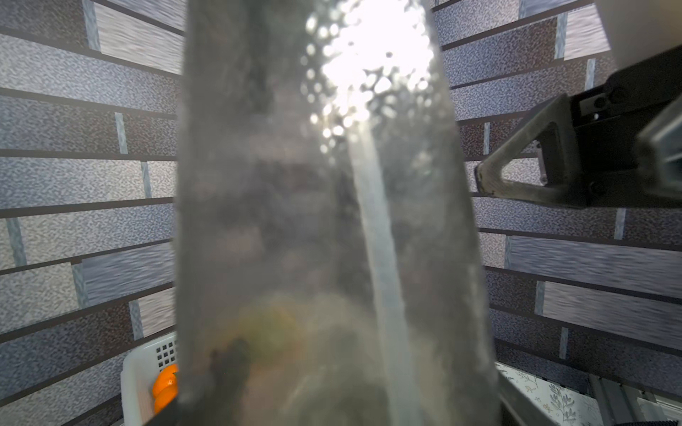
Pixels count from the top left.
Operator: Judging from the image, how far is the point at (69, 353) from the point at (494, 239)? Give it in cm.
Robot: 88.7 cm
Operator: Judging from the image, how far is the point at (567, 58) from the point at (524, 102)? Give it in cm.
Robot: 9.4 cm
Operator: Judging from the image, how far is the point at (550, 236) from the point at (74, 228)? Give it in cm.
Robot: 93.5 cm
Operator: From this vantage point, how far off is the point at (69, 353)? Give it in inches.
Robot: 16.5 in
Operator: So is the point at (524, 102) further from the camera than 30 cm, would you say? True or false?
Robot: True
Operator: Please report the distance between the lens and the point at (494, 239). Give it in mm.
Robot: 594 mm
